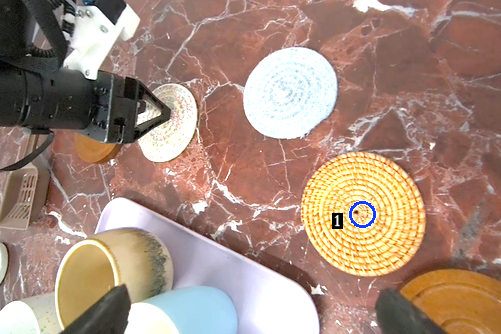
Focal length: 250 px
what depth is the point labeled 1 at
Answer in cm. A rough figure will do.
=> Around 24 centimetres.
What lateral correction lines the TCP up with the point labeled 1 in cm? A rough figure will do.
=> Right by 11 centimetres.
